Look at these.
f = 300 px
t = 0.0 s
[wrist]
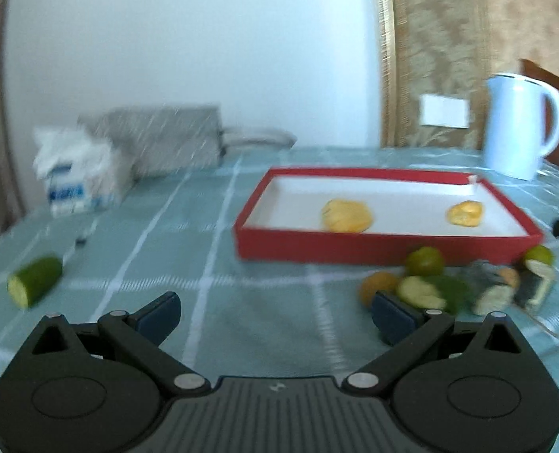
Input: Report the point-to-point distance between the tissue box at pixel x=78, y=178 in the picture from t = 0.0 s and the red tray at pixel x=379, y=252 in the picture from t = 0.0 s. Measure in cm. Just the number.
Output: 42.4
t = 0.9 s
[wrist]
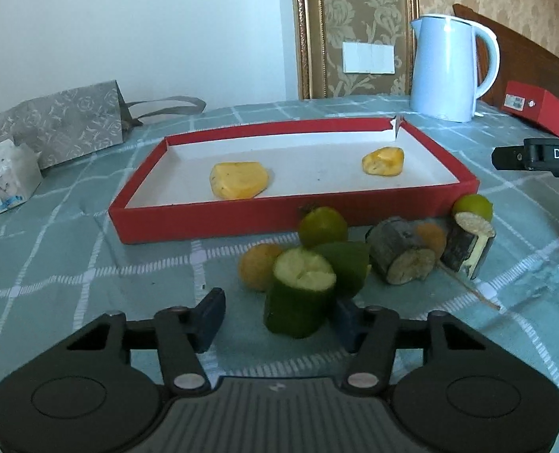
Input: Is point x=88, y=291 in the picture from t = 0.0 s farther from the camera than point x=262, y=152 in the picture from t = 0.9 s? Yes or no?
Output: no
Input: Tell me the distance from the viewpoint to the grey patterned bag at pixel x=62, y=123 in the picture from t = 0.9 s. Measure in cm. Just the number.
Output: 39.3
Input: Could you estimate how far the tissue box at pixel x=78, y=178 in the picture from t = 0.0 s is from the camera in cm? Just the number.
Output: 37.4
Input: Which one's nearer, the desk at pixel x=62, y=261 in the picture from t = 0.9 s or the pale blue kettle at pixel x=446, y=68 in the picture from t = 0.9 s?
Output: desk
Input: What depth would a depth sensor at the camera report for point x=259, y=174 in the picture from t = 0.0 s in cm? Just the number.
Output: 49.8
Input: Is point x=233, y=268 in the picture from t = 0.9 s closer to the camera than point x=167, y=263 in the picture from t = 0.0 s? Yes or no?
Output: yes
